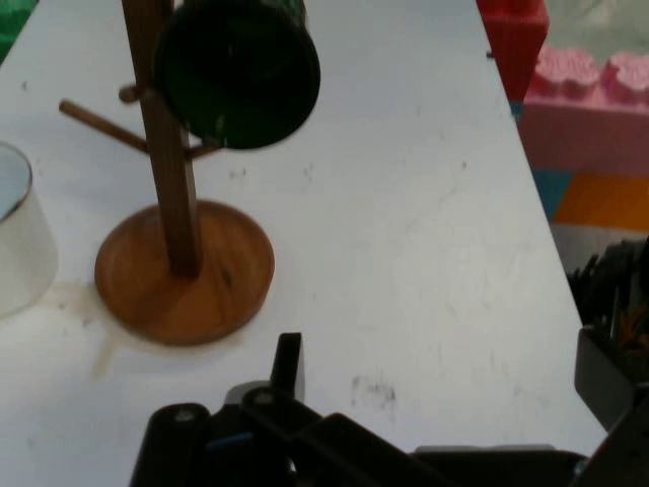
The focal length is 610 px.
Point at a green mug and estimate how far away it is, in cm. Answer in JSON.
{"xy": [239, 70], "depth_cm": 39.1}
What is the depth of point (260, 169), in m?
0.635
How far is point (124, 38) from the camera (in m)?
0.801
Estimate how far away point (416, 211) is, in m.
0.605
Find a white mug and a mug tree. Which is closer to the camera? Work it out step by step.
White mug: at (16, 233), depth ~ 46.4 cm
Mug tree: at (186, 272), depth ~ 51.9 cm
Compare the depths: 46.4 < 51.9
Closer: white mug
